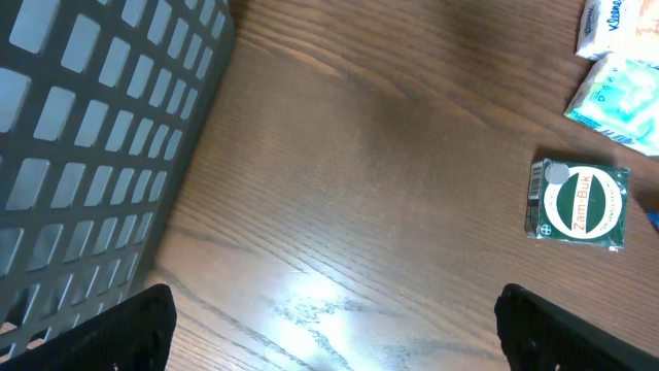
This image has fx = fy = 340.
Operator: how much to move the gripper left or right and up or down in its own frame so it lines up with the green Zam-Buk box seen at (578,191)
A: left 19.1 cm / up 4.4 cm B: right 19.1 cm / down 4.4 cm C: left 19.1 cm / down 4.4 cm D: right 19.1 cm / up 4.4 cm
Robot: B
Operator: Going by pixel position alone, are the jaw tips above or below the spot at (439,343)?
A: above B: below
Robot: A
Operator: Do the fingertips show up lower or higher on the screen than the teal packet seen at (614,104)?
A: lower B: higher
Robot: A
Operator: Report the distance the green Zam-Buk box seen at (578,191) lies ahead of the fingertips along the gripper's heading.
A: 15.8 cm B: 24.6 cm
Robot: A
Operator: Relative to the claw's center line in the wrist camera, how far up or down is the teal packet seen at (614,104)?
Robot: Up 1.7 cm.
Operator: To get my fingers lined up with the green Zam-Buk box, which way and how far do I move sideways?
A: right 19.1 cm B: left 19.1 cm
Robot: A
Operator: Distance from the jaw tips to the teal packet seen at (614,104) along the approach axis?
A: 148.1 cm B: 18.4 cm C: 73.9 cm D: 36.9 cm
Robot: B
